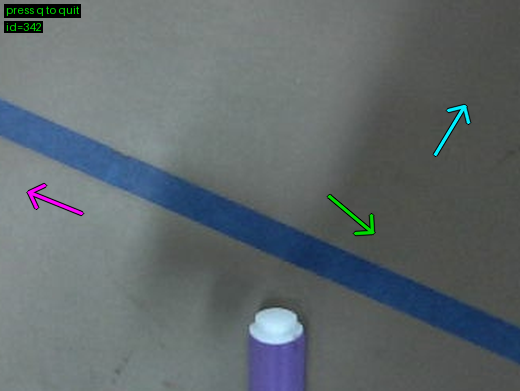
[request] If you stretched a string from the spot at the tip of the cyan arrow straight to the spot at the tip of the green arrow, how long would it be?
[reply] about 4.3 centimeters
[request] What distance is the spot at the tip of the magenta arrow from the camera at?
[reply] about 21.2 centimeters
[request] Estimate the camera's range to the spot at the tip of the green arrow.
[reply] about 20.7 centimeters
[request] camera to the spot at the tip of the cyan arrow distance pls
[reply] about 19.9 centimeters
